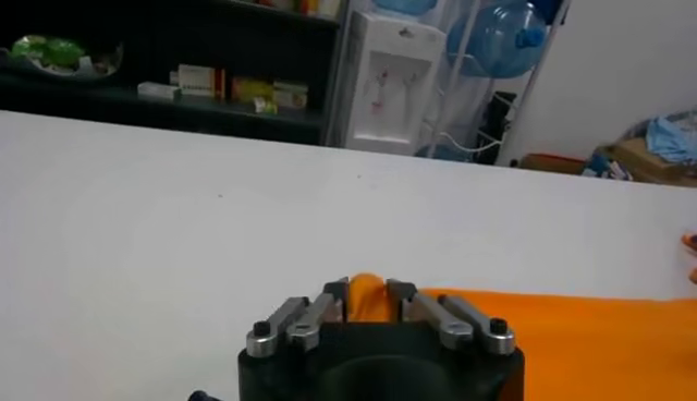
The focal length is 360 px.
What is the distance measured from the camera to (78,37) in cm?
137.9

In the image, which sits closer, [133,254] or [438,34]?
[133,254]

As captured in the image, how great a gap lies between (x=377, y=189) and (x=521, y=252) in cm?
13.9

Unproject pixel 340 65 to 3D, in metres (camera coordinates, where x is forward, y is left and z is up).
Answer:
(1.465, 0.035, 0.573)

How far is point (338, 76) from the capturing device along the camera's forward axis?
58.74 inches

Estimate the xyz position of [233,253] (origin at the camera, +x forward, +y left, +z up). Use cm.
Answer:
(23.9, 7.7, -3.1)

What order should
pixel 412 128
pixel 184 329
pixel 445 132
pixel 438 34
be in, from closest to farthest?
pixel 184 329 < pixel 438 34 < pixel 412 128 < pixel 445 132

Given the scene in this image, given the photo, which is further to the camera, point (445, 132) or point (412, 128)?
point (445, 132)

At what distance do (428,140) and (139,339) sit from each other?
1.700 m

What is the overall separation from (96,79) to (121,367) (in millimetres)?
1466

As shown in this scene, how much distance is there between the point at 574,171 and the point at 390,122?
4.171ft

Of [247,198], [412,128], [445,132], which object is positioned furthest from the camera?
[445,132]

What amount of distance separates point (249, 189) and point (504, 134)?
1.667 meters

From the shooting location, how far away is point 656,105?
6.366 ft

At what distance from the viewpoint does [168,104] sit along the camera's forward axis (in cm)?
131.1

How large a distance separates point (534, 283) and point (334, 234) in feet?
0.513

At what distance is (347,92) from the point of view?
1.378m

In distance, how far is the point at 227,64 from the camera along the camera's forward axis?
150.9 centimetres

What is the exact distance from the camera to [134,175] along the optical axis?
292 millimetres

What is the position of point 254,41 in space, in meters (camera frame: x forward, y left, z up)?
(1.477, 0.391, 0.678)

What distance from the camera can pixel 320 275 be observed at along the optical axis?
0.778 ft

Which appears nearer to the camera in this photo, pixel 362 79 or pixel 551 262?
pixel 551 262

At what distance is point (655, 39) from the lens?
1744mm
